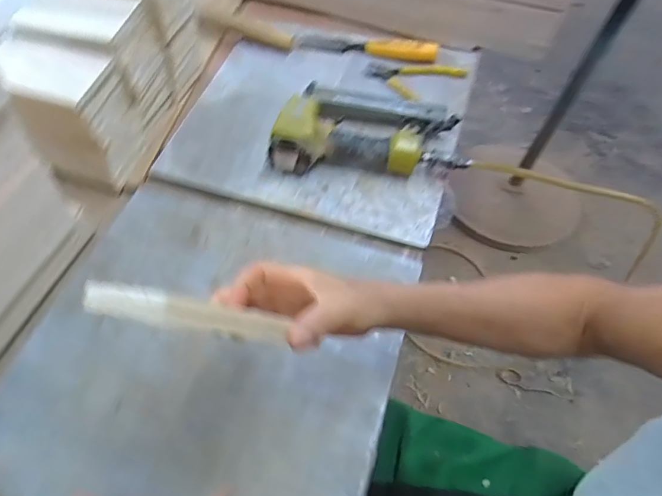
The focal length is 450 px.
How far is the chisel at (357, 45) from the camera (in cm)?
75.1
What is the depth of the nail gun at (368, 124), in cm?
63.1
